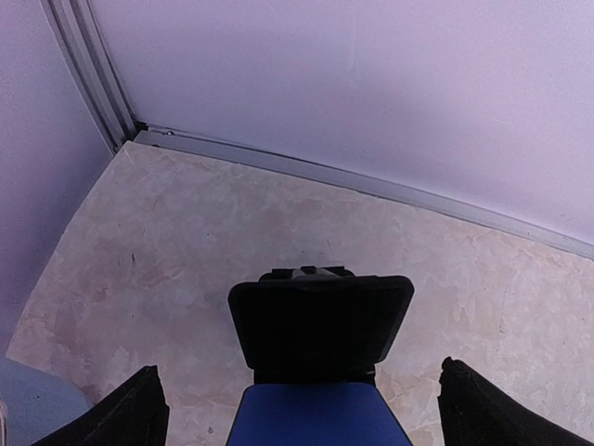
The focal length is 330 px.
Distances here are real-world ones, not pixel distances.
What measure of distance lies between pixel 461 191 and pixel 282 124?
18.1cm

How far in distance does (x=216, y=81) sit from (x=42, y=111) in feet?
0.576

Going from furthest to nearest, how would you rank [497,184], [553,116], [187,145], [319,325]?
[187,145]
[497,184]
[553,116]
[319,325]

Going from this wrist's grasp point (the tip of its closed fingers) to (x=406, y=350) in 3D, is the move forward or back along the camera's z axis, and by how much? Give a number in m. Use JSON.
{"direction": "forward", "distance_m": 0.116}

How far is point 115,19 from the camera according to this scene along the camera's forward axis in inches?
8.94

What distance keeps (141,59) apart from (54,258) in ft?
0.671

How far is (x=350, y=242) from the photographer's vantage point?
25.5 cm

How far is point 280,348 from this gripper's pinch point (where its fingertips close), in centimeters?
3.1

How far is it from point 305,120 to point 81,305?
0.812 feet

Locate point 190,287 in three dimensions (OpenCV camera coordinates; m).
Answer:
(-0.080, 0.048, 0.233)

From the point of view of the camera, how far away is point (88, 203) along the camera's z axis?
272 millimetres

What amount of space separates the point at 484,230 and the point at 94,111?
1.335ft

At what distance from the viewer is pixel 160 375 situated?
19.7 centimetres

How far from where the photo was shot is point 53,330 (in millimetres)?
207

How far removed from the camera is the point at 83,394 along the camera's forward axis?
6.96 inches

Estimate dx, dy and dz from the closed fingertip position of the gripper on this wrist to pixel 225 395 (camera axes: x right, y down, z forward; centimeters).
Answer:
(-4.9, 6.3, 9.9)

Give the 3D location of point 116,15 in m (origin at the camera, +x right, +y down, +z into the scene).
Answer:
(-0.164, -0.187, 0.222)

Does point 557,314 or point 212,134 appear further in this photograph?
point 212,134

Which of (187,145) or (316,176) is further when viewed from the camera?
(187,145)

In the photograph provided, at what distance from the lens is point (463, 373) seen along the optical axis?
7.9cm

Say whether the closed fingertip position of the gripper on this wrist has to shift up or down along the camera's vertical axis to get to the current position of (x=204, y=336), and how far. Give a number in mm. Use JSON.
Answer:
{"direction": "down", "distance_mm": 28}

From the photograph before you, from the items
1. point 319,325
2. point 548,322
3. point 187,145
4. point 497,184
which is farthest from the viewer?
point 187,145

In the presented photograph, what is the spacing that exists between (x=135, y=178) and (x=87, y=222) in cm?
6.3

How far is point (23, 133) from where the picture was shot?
8.60 inches

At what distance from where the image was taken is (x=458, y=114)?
22.3 cm

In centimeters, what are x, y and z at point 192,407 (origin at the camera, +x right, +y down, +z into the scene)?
(-7.0, 12.2, 18.7)

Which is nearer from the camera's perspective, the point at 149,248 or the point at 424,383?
the point at 424,383
